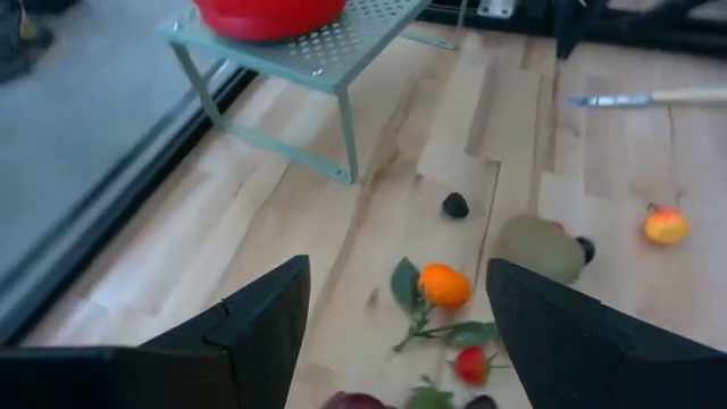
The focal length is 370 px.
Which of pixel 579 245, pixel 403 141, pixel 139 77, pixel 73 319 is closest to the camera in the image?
pixel 579 245

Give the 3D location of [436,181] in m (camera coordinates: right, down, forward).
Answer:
(0.076, -0.029, 0.401)

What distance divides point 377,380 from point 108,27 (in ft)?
9.67

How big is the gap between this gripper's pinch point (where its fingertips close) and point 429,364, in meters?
0.21

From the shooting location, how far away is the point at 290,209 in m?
0.39

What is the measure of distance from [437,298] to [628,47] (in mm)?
501

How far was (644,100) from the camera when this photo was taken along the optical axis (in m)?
0.45

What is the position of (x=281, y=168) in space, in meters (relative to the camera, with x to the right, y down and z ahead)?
(-0.098, -0.045, 0.423)

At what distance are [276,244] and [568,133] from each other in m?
0.36

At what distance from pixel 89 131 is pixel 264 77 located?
1729 mm

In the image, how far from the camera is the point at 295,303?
0.09 metres

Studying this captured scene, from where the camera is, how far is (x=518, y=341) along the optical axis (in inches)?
3.52

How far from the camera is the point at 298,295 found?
0.09m

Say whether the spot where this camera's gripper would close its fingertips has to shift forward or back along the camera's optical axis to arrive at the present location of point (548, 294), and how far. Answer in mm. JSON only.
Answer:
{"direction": "back", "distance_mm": 30}

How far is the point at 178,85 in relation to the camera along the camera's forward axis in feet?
6.38

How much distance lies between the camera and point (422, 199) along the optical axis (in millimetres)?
387

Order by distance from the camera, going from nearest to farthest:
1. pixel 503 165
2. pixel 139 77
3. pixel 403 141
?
1. pixel 503 165
2. pixel 403 141
3. pixel 139 77

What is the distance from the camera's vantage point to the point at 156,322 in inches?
12.71

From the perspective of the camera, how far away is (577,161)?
40.6 centimetres

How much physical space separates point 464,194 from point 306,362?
225mm

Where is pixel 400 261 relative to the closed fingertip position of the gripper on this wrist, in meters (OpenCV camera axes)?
(0.021, 0.031, 0.232)

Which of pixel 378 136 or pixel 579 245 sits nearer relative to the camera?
pixel 579 245

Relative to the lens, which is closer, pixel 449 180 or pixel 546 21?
pixel 449 180

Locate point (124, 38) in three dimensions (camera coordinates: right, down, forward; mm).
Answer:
(-1506, -1056, 2259)

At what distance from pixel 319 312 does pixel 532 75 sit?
422 millimetres

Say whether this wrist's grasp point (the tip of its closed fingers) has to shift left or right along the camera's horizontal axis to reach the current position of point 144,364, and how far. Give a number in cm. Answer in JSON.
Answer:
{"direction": "left", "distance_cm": 3.4}
